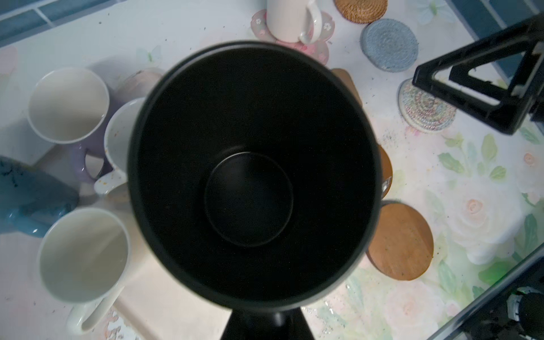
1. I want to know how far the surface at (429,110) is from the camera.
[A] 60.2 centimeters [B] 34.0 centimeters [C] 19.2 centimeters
B
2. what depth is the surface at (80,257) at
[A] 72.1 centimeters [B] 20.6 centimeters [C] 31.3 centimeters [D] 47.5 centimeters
B
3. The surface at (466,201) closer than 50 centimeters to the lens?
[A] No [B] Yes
B
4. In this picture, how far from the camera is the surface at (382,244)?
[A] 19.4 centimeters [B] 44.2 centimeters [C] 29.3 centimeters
C
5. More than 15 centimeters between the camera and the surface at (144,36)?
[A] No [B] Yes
B
